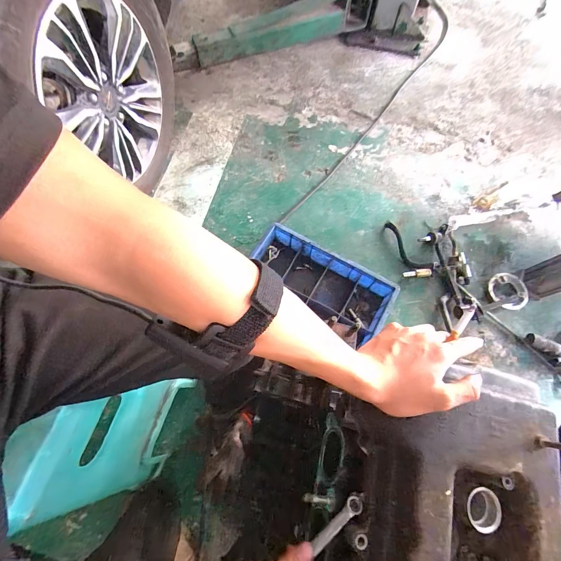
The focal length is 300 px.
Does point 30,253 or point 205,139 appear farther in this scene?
point 205,139

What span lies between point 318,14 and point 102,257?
5.320 ft

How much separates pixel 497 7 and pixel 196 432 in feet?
8.369

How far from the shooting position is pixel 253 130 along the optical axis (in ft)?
3.740

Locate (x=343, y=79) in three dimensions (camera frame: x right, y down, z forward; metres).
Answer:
(0.276, -0.884, 1.314)

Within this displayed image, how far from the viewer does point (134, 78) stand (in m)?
0.860

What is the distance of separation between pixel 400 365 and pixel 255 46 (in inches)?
59.45

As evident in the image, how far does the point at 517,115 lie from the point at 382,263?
0.981m

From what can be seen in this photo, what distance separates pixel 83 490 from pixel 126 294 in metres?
0.540

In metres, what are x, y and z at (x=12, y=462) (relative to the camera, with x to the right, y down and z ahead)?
(-0.353, 0.240, 0.394)

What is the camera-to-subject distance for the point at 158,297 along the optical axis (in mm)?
174

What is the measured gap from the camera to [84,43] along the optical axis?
26.06 inches

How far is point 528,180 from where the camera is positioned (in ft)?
3.710

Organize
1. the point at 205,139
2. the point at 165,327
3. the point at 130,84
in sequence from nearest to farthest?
1. the point at 165,327
2. the point at 130,84
3. the point at 205,139

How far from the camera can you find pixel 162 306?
0.590 feet

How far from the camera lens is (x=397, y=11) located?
1.390 meters

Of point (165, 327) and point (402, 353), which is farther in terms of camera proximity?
point (402, 353)

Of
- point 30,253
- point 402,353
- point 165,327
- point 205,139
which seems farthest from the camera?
point 205,139

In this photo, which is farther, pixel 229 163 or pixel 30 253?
pixel 229 163

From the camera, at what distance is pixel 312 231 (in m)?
1.032

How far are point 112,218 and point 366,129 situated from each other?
4.167ft

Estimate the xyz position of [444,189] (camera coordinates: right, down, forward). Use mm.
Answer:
(616, -342, 1120)

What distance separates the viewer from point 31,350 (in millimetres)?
364
